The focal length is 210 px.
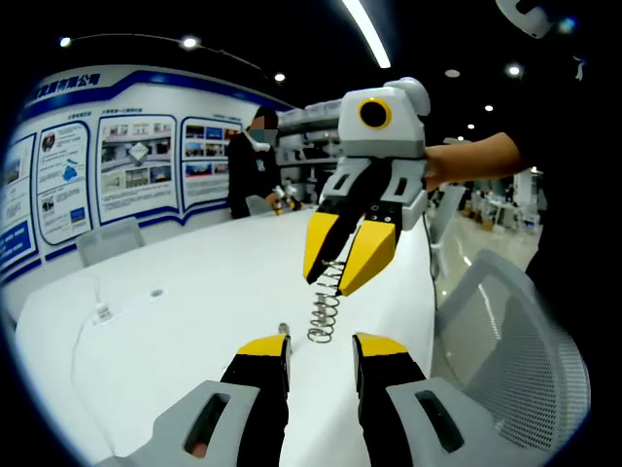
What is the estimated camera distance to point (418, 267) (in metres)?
0.557

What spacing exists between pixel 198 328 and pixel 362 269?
0.350 metres

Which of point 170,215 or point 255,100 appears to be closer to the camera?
point 170,215

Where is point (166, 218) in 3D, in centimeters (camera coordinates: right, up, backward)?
(-159.9, 21.1, -175.9)

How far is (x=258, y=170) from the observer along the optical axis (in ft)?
5.027

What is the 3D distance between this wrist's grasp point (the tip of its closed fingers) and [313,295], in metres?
0.334

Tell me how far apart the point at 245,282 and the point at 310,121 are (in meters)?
2.462

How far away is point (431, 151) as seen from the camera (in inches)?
7.70

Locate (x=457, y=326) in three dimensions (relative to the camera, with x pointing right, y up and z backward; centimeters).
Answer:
(24.0, -15.1, -27.0)

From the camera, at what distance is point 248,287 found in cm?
47.0

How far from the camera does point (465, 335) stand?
23.8 cm

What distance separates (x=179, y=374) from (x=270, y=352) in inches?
10.30

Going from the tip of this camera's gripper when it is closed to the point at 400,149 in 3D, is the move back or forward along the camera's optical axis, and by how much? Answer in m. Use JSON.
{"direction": "forward", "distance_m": 0.038}

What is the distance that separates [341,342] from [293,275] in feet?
0.873

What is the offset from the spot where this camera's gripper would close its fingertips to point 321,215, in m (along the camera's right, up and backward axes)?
(-0.001, 0.074, -0.025)

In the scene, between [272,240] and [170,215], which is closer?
[272,240]

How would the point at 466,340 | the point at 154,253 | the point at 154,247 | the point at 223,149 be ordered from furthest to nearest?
the point at 223,149
the point at 154,247
the point at 154,253
the point at 466,340

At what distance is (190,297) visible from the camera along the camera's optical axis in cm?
40.7

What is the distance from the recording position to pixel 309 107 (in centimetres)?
232.0

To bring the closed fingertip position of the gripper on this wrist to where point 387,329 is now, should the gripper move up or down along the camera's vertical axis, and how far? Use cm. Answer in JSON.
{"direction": "down", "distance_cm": 10.1}

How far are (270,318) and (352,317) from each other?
153mm

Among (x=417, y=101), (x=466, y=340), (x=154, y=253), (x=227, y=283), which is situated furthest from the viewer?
(x=154, y=253)

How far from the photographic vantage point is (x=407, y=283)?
0.471 meters

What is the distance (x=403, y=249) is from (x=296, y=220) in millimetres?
708

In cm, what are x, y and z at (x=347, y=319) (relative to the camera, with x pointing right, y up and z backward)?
(5.6, -15.0, -35.7)

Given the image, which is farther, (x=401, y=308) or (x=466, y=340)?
(x=401, y=308)

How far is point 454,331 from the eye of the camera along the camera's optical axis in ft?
0.883
